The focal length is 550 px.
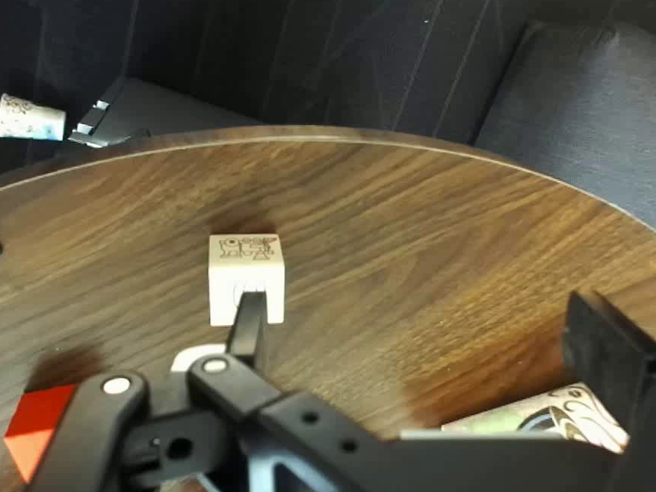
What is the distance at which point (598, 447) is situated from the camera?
0.093 meters

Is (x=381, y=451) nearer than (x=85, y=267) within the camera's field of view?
Yes

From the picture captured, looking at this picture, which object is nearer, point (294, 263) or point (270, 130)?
point (270, 130)

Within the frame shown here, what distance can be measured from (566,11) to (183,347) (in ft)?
4.238

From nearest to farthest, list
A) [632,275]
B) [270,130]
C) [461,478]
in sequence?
[461,478]
[270,130]
[632,275]

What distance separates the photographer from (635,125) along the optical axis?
1072 millimetres

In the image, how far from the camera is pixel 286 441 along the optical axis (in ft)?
0.284

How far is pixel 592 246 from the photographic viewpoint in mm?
291

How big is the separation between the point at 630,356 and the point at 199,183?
0.169 m

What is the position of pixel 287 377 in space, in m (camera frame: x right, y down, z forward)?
(-0.021, 0.068, 0.288)

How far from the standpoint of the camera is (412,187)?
253 mm

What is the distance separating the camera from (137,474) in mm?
108

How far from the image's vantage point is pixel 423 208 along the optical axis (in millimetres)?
260

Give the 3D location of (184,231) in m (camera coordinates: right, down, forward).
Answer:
(-0.063, -0.006, 0.241)

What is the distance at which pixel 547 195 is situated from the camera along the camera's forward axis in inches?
10.63

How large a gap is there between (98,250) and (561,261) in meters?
0.226

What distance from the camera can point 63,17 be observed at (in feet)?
3.524

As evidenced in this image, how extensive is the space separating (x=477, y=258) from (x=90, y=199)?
7.16 inches

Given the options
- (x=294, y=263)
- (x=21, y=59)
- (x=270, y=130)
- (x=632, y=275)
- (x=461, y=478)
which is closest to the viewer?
(x=461, y=478)

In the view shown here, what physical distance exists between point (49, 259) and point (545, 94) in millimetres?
1110

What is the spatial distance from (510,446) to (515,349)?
0.759 feet

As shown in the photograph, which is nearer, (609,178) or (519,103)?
(609,178)

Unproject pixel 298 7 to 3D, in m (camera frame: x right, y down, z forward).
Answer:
(-0.061, -0.495, 1.146)
